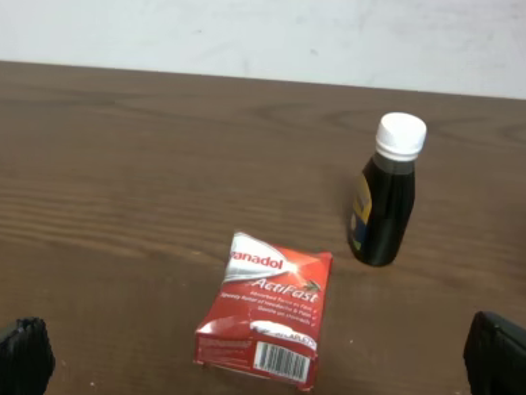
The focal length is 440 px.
<question>After the red Panadol packet seen at (258,332) and the bottle seen at (384,196) trade places, the bottle seen at (384,196) ends up on which side of where it started in the image, right or left?
Options: right | left</question>
<answer>left</answer>
<question>Would pushing the bottle seen at (384,196) away from the red Panadol packet seen at (258,332) send it rightward in this image?
Options: yes | no</question>
<answer>yes</answer>
<question>A horizontal line sweeps up the photo from the bottom edge. Which of the red Panadol packet seen at (258,332) or the bottle seen at (384,196) does it touch first?
Options: the bottle | the red Panadol packet</question>
<answer>the red Panadol packet</answer>
